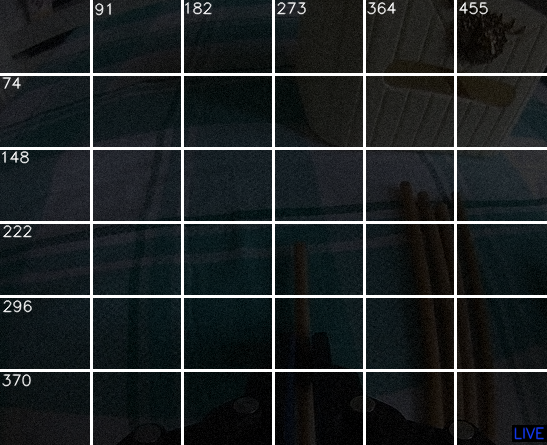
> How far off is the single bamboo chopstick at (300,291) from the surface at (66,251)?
approximately 13.1 centimeters
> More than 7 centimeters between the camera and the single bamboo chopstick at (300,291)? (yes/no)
yes
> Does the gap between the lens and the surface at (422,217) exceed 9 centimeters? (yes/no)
yes
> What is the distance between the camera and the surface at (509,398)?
approximately 10.2 centimeters
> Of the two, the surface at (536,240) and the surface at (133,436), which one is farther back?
the surface at (536,240)
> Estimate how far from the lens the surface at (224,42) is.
approximately 31.5 centimeters
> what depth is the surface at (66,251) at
approximately 15.2 centimeters
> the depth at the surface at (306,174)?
approximately 18.5 centimeters
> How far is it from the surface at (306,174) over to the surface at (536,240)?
approximately 16.1 centimeters
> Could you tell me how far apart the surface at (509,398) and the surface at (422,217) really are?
approximately 10.7 centimeters
